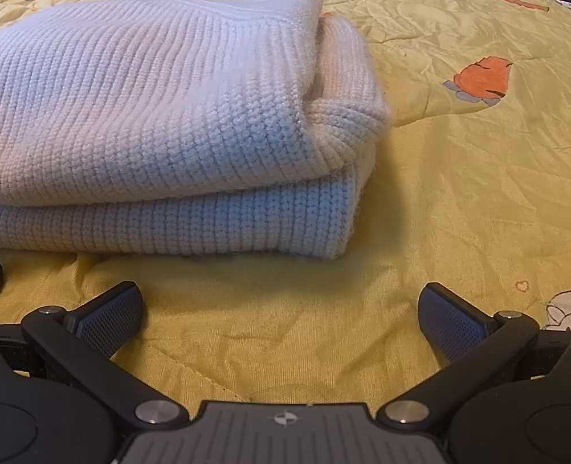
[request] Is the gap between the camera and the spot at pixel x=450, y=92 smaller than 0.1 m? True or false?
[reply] False
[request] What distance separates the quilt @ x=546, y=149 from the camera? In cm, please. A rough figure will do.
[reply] 22
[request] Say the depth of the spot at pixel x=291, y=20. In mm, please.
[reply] 175
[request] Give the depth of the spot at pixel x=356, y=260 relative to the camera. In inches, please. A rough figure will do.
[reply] 6
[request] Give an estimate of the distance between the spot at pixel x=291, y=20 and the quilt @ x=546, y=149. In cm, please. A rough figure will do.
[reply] 17
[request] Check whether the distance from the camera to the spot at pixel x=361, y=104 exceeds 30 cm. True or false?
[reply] False
